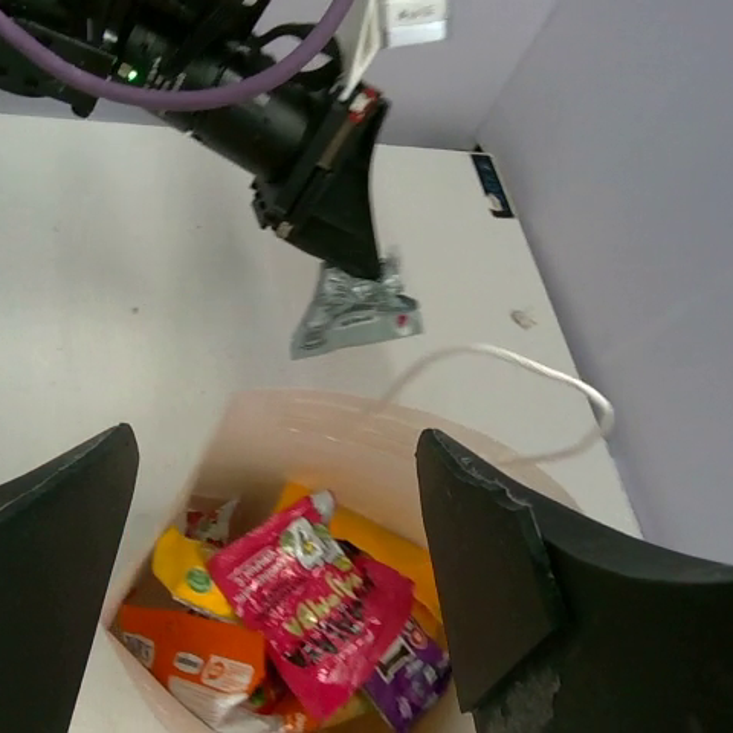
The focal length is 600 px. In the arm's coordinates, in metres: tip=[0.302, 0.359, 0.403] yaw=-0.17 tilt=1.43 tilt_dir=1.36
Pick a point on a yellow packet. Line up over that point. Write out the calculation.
Yellow packet: pixel (180, 558)
Going straight down, the gripper lands at: (183, 596)
Offset right in the picture ≈ -0.003 m
Offset up in the picture ≈ 0.023 m
Picture right, in the arm's axes = (cos(yaw), sin(yaw)) = (cos(-0.17), sin(-0.17)) = (0.986, -0.169)
Picture up, in the arm's axes = (-sin(yaw), cos(yaw)) = (0.169, 0.986)
Move = offset right × picture right + offset up × picture up = -0.003 × (0.986, -0.169) + 0.023 × (0.169, 0.986) = (0.001, 0.023) m
New position = tip + move = (0.302, 0.359) + (0.001, 0.023) = (0.303, 0.382) m
Distance to move = √(0.001² + 0.023²) = 0.023 m
Already lined up (within 0.02 m)? 0.023 ≥ 0.02, so no
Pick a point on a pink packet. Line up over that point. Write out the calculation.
Pink packet: pixel (329, 611)
Going straight down, the gripper lands at: (183, 596)
Offset right in the picture ≈ 0.079 m
Offset up in the picture ≈ -0.006 m
Picture right, in the arm's axes = (cos(yaw), sin(yaw)) = (cos(-0.17), sin(-0.17)) = (0.986, -0.169)
Picture up, in the arm's axes = (-sin(yaw), cos(yaw)) = (0.169, 0.986)
Move = offset right × picture right + offset up × picture up = 0.079 × (0.986, -0.169) + (-0.006) × (0.169, 0.986) = (0.077, -0.019) m
New position = tip + move = (0.302, 0.359) + (0.077, -0.019) = (0.379, 0.340) m
Distance to move = √(0.077² + (-0.019)²) = 0.079 m
Already lined up (within 0.02 m)? 0.079 ≥ 0.02, so no
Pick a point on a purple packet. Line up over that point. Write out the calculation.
Purple packet: pixel (408, 683)
Going straight down, the gripper lands at: (183, 596)
Offset right in the picture ≈ 0.128 m
Offset up in the picture ≈ -0.040 m
Picture right, in the arm's axes = (cos(yaw), sin(yaw)) = (cos(-0.17), sin(-0.17)) = (0.986, -0.169)
Picture up, in the arm's axes = (-sin(yaw), cos(yaw)) = (0.169, 0.986)
Move = offset right × picture right + offset up × picture up = 0.128 × (0.986, -0.169) + (-0.040) × (0.169, 0.986) = (0.119, -0.061) m
New position = tip + move = (0.302, 0.359) + (0.119, -0.061) = (0.421, 0.298) m
Distance to move = √(0.119² + (-0.061)²) = 0.134 m
Already lined up (within 0.02 m)? 0.134 ≥ 0.02, so no
